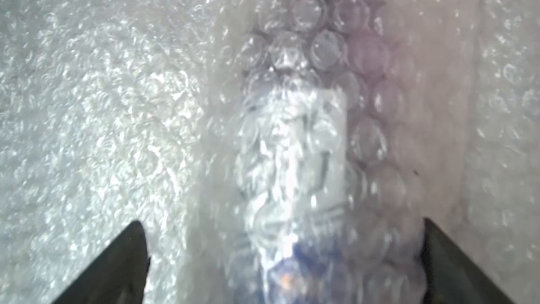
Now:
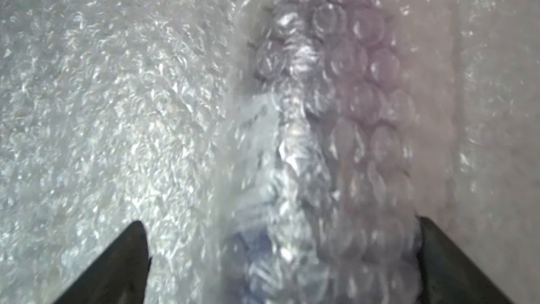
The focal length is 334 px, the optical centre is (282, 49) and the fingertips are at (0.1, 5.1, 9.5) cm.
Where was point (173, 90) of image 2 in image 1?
[137, 87]
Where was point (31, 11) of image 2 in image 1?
[8, 13]
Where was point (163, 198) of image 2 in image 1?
[124, 187]
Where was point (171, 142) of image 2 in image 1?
[134, 135]
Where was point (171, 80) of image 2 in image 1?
[137, 77]
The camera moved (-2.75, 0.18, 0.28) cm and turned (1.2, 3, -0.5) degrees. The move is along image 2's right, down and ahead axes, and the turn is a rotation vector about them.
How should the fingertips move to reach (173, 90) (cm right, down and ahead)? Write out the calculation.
In image 1: (137, 87)
Lens distortion: small
Corrected for the turn = (137, 87) rotated by (-1.2, -3, 0.5) degrees = (115, 94)
Parallax in x = 115 - 173 = -58 px
Pixels from centre = 115 - 282 = -167 px
Depth = (focal length × move right - pixels from centre × move ahead) / parallax = (334 × (-2.75) - (-167) × 0.28) / (-58) = (-918.5 - (-46.76)) / (-58) = -871.74 / (-58) = 15.0 cm
Right of the camera = (x - centre x) × depth / focal length = (173 - 282) × 15.0 / 334 = -4.9 cm
Down from the camera = (y - centre y) × depth / focal length = (90 - 49) × 15.0 / 334 = 1.8 cm
From the fingertips = (right, down, depth) - fingertips = (-4.9, 1.8, 15.0) - (0.1, 5.1, 9.5) = (-5.0, -3.3, 5.5) cm
If I closed now, would that point be between the fingertips? no
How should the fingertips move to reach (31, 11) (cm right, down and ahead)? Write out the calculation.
In image 1: (8, 13)
Lens distortion: small
Corrected for the turn = (8, 13) rotated by (-1.2, -3, 0.5) degrees = (-22, 16)
Parallax in x = -22 - 31 = -53 px
Pixels from centre = -22 - 282 = -304 px
Depth = (focal length × move right - pixels from centre × move ahead) / parallax = (334 × (-2.75) - (-304) × 0.28) / (-53) = (-918.5 - (-85.12)) / (-53) = -833.38 / (-53) = 15.7 cm
Right of the camera = (x - centre x) × depth / focal length = (31 - 282) × 15.7 / 334 = -11.8 cm
Down from the camera = (y - centre y) × depth / focal length = (11 - 49) × 15.7 / 334 = -1.8 cm
From the fingertips = (right, down, depth) - fingertips = (-11.8, -1.8, 15.7) - (0.1, 5.1, 9.5) = (-11.9, -6.9, 6.2) cm
If I closed now, would that point be between the fingertips? no
